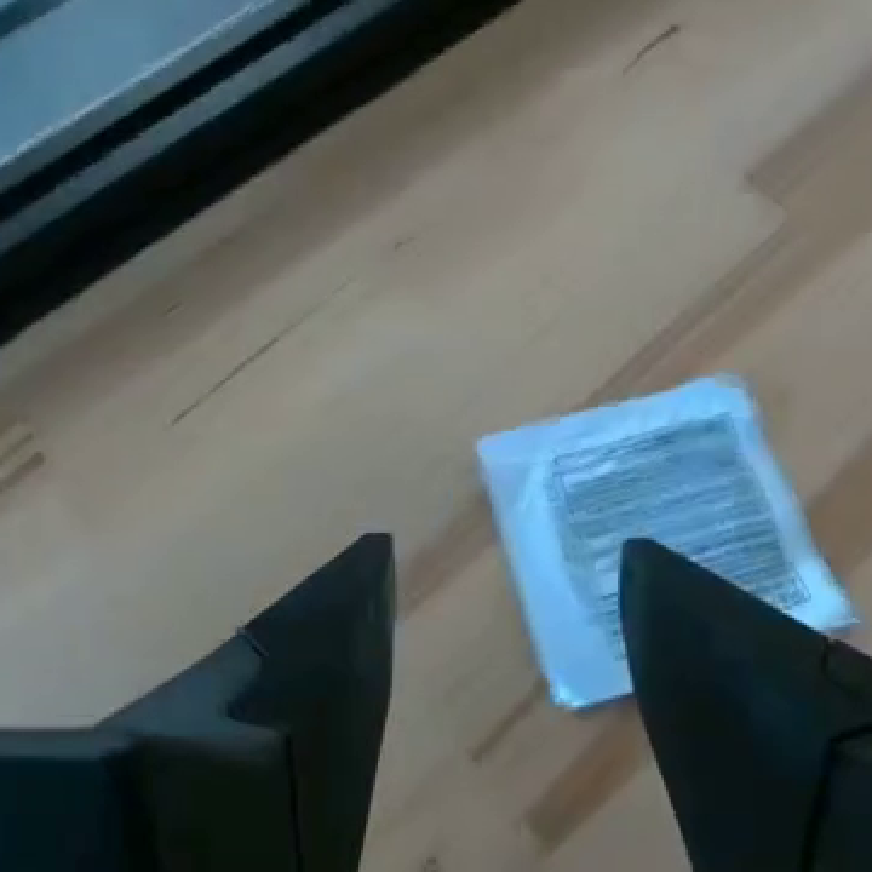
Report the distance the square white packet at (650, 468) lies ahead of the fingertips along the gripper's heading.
It's 1.9 inches.
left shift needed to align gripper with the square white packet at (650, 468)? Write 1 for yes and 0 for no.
0
